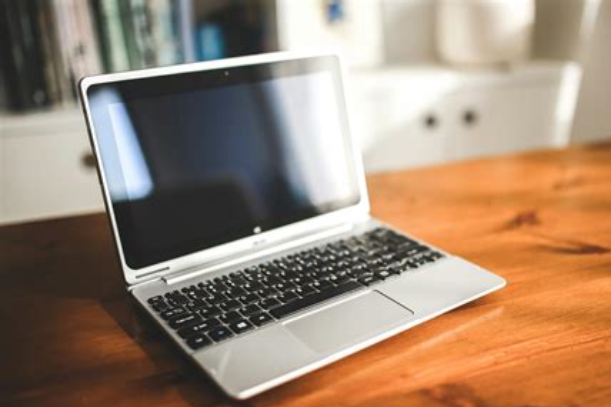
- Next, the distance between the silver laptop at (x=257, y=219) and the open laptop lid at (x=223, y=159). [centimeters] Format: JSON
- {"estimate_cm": 6.3}
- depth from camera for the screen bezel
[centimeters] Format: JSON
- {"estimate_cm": 82.2}
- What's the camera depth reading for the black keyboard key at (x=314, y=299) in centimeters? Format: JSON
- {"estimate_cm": 73.7}
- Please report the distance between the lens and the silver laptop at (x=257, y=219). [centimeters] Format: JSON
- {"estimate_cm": 82.8}
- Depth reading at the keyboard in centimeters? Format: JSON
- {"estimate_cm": 75.7}
